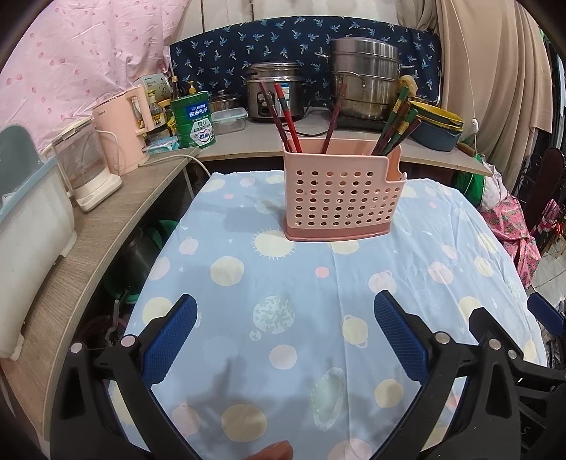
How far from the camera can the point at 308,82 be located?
0.936 meters

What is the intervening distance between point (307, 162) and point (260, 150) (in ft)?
1.227

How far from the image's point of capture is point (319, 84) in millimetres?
936

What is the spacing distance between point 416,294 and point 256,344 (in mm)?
223

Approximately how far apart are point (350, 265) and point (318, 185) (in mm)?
123

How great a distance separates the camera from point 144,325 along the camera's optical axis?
0.231 meters

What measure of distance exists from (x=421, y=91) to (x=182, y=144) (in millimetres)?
1110

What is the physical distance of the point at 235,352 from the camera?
0.705ft

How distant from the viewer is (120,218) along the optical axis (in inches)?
13.66

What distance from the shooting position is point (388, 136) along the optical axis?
0.234 m

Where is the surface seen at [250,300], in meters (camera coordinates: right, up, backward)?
(-0.042, -0.091, -0.265)

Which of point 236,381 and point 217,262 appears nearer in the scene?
point 236,381

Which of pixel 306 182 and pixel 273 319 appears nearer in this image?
pixel 273 319

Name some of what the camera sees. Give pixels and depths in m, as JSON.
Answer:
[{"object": "perforated pink plastic caddy", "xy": [341, 197], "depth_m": 0.294}, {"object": "planet-print blue tablecloth", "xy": [283, 283], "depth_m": 0.284}]

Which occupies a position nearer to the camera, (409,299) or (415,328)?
(415,328)

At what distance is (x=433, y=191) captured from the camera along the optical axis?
0.452 metres

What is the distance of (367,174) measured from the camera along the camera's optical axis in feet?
0.903

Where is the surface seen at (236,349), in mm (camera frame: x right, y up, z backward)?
(-54, -137, -217)
